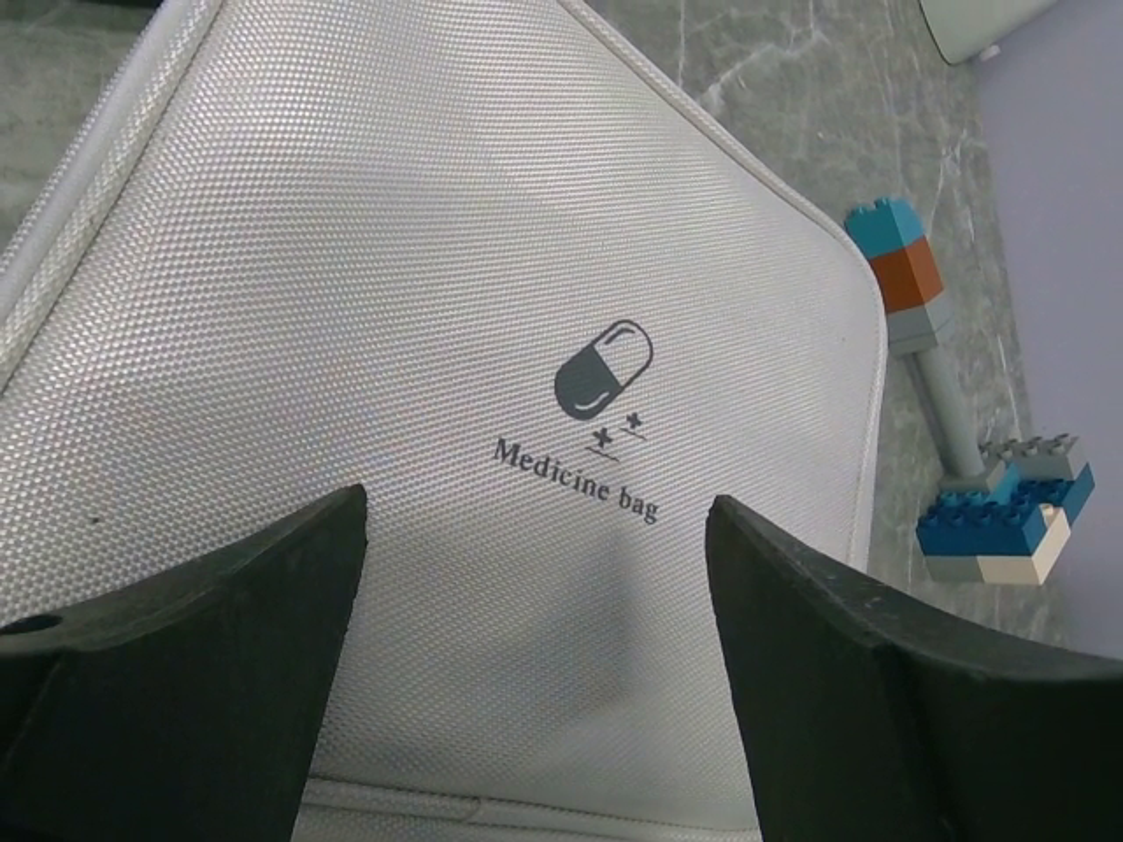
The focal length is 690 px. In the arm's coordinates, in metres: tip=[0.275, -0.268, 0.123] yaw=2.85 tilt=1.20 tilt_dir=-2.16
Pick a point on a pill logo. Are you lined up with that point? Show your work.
Pill logo: at (606, 367)
Where the gripper would land if lowered vertically: (491, 512)
Gap right in the image ~ 0.034 m
Gap up in the image ~ 0.041 m
Image right, in the arm's axes = (cos(yaw), sin(yaw)) = (cos(2.85), sin(2.85)) = (-0.958, 0.287)
Image up, in the arm's axes = (-sin(yaw), cos(yaw)) = (-0.287, -0.958)
Move = gap right * image right + gap up * image up = 0.034 * (-0.958, 0.287) + 0.041 * (-0.287, -0.958) = (-0.044, -0.030) m
New position = tip + move = (0.275, -0.268) + (-0.044, -0.030) = (0.231, -0.298) m
Distance to move = sqrt((-0.044)**2 + (-0.030)**2) = 0.053 m
Lined up (within 0.02 m)? 0.053 >= 0.02, so no
